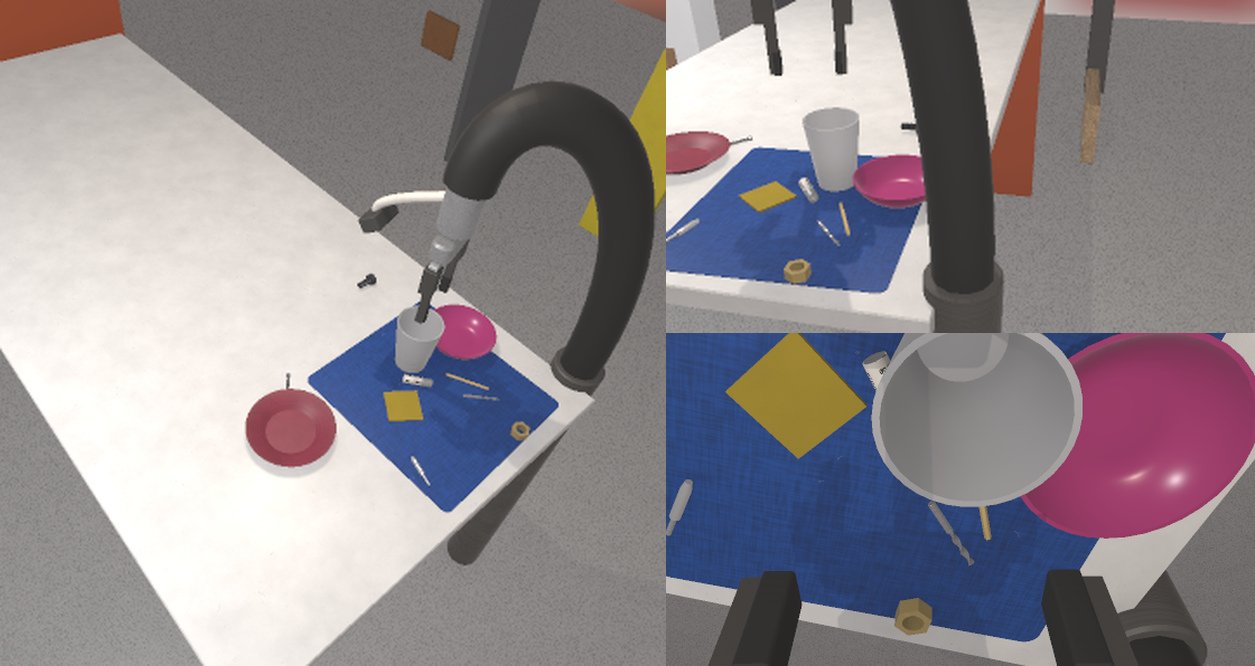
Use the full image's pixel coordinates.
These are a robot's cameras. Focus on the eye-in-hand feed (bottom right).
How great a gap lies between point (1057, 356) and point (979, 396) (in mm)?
95

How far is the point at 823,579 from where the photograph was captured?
0.375 meters

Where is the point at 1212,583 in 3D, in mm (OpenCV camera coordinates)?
(756, 255, 1622)

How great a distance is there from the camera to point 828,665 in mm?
1793

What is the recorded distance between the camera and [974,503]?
215mm

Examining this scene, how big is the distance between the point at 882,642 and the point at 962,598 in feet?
4.661

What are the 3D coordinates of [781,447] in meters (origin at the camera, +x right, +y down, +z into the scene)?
(-0.111, -0.032, 0.307)

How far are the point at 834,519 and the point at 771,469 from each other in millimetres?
55

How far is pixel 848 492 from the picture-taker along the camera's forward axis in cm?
33.0

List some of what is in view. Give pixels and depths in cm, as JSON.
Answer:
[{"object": "plug", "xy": [680, 505], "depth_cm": 32.0}, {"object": "nut", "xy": [912, 622], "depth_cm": 40.0}, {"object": "tile", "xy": [796, 395], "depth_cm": 28.4}, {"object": "bowl", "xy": [1151, 433], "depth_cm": 31.1}, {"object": "cup", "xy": [975, 401], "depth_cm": 26.9}]

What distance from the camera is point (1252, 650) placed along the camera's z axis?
1.826 m

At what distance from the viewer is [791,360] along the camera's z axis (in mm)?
272

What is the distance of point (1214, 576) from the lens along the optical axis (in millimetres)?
1602

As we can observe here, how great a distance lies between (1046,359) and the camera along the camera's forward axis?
0.679 feet
